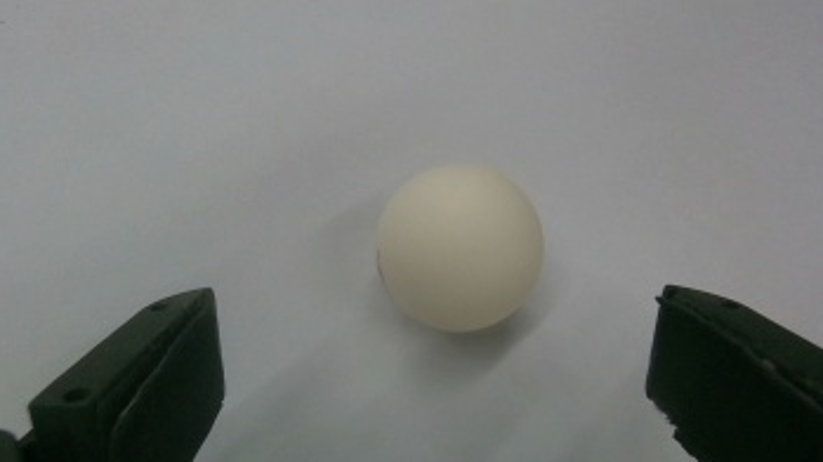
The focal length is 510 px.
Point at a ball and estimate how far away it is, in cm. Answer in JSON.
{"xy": [458, 246], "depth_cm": 10.9}
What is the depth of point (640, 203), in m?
0.167
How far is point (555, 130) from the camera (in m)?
0.182
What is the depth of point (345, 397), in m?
0.123
